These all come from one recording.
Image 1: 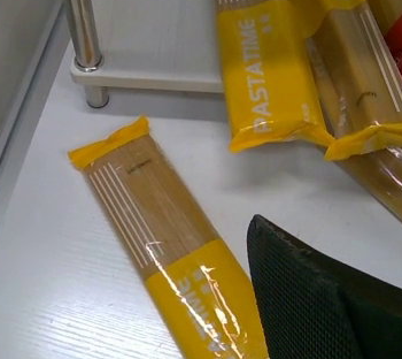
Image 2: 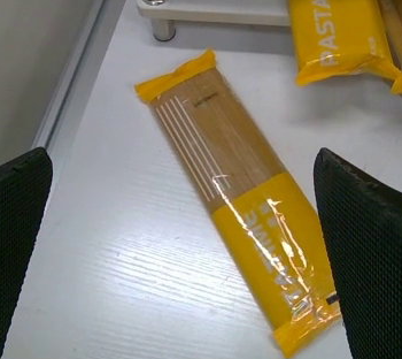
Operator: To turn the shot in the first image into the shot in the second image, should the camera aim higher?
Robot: no
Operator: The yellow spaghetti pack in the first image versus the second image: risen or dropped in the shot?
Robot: dropped
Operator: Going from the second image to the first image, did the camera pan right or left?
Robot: right
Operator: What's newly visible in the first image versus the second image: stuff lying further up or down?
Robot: up
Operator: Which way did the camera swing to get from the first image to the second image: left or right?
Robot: left
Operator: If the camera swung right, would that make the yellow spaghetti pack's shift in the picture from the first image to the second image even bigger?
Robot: no
